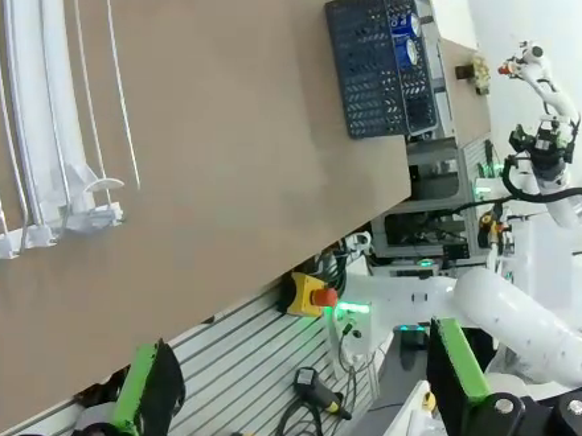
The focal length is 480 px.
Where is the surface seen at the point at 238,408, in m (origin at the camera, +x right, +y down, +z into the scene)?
(-0.091, 0.342, 0.811)

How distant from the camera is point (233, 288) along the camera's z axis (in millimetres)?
613

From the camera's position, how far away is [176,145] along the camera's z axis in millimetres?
543

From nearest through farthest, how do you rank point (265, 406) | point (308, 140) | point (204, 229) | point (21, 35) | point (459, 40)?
point (21, 35)
point (204, 229)
point (308, 140)
point (265, 406)
point (459, 40)

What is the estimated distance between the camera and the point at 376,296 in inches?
41.58

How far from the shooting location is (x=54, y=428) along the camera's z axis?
1.688 feet

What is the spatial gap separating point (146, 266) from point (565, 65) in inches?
141.49

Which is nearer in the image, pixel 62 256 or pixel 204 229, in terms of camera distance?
pixel 62 256

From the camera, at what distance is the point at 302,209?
76.3 centimetres

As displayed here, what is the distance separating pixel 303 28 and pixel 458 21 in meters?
2.240

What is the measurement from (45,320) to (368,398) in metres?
1.023

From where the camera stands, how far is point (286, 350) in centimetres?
94.1

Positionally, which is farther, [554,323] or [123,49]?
[554,323]

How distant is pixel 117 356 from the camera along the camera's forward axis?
0.456m

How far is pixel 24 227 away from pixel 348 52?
26.47 inches

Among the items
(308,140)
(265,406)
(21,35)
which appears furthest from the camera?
(265,406)

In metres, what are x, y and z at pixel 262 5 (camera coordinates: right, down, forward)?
(-0.043, -0.329, 0.696)

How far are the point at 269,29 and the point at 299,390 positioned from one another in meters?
0.700

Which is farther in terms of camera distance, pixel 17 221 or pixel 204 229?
pixel 204 229

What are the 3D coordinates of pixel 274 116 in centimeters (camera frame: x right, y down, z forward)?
(-2.5, -15.2, 71.3)

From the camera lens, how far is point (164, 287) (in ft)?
1.695

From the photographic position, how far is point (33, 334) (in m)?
0.379

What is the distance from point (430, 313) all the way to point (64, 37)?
0.856m
